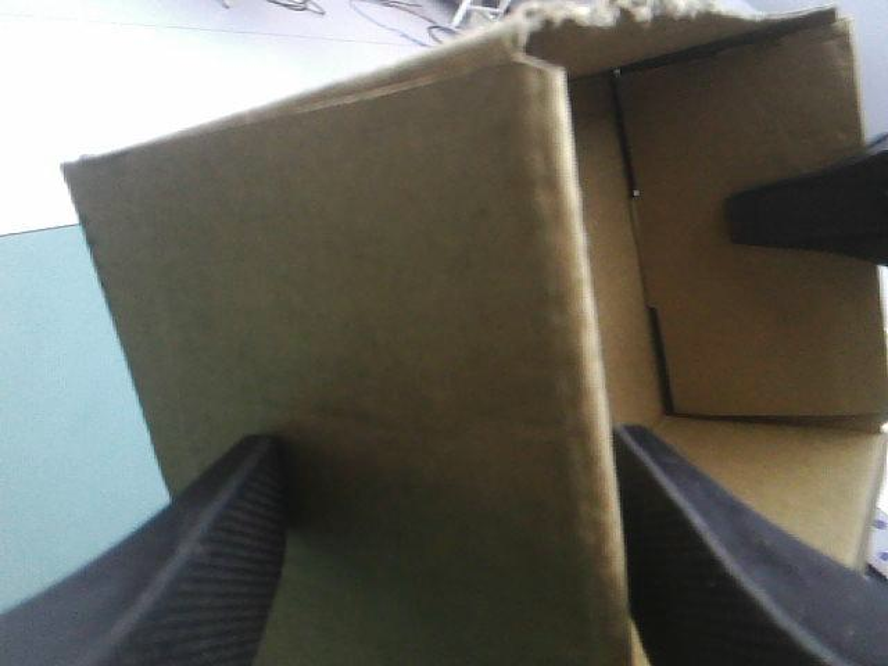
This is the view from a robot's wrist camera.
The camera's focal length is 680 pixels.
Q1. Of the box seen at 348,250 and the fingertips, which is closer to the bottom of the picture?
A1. the fingertips

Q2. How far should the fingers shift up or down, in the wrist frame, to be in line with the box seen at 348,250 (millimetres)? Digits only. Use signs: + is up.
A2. 45

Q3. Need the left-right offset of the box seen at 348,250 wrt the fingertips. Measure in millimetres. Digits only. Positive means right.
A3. -14

